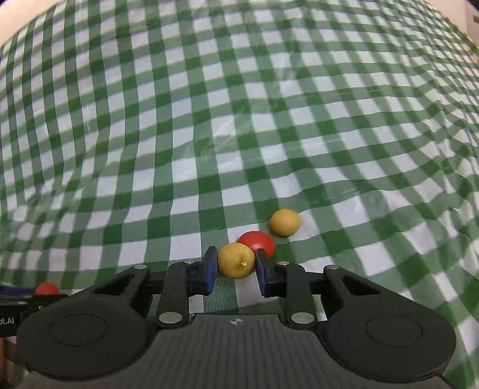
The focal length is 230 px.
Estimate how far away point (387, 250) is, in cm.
17.5
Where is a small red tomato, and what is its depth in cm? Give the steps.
Position in the image: (255, 239)
Edges: (244, 233), (274, 251)
Span in the image = sqrt((274 - 244)^2 + (251 - 233)^2) = 35 px
Real span: about 3.1 cm
Distance = focal length * real span / span in the image = 230 * 3.1 / 35 = 20.4 cm
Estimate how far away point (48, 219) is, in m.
0.271
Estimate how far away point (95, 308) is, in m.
0.053
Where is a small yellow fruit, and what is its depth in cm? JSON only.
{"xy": [236, 261], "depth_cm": 13.1}
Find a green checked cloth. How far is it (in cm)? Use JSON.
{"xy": [158, 130], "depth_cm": 32.8}
